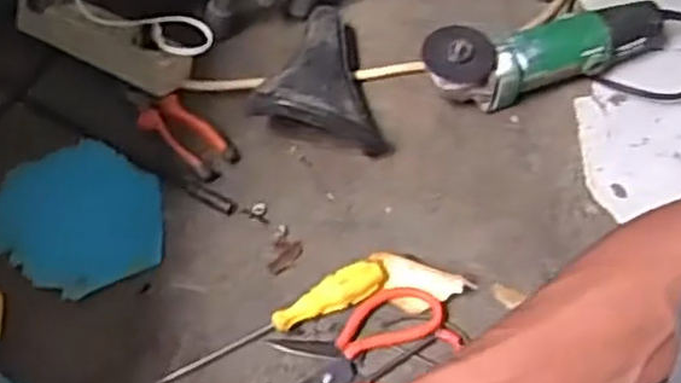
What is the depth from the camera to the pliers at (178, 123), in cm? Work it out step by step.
Opposite edges: (139, 108), (218, 175)
Real size parallel to the image plane ≈ 10.6 cm
Size in the image = √((218 − 139)² + (175 − 108)²) = 104 px
Focal length ≈ 800 px
Distance from the camera = focal length × real size ÷ size in the image = 800 × 10.6 ÷ 104 = 81.5 cm
